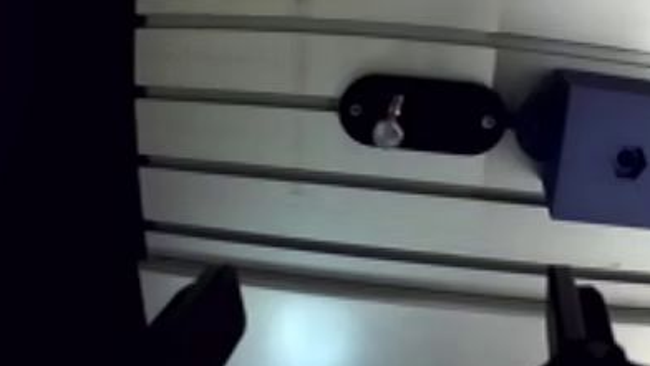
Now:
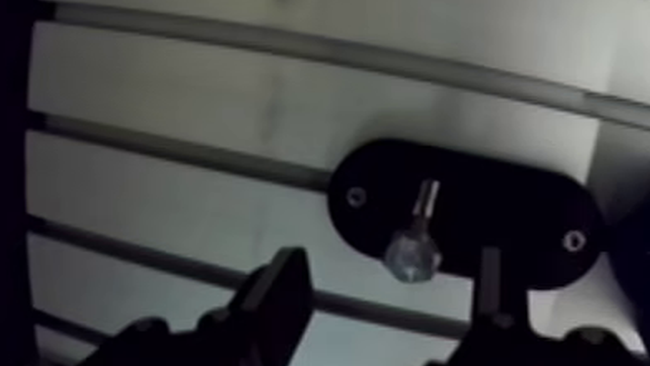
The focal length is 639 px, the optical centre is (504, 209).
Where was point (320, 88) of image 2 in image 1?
[328, 49]
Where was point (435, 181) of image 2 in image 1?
[401, 95]
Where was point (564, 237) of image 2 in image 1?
[482, 120]
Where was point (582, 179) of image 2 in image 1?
[490, 85]
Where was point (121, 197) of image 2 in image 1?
[206, 133]
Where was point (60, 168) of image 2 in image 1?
[161, 120]
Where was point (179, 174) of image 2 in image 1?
[244, 113]
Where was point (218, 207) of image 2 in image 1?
[271, 130]
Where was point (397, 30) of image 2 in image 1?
[370, 10]
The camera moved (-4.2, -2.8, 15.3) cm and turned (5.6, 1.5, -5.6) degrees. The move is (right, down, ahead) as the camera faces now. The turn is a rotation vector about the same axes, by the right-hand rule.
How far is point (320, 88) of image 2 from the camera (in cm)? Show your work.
Match in image 1: (328, 49)
Lens distortion: too large to triangulate
Depth ≈ 23.0 cm
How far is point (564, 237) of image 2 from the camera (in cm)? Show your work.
Match in image 1: (482, 120)
Lens distortion: small
Corrected for the turn = (482, 120) rotated by (-5.6, -1.5, 5.6) degrees = (471, 180)
Disparity in x = 471 - 564 = -93 px
Pixels from centre = 471 - 504 = -33 px
Depth = (focal length · move right - pixels from centre · move ahead) / disparity = (639 · (-4.2) - (-33) · 15.3) / (-93) = (-2683.8 - (-504.9)) / (-93) = -2178.9 / (-93) = 23.4 cm
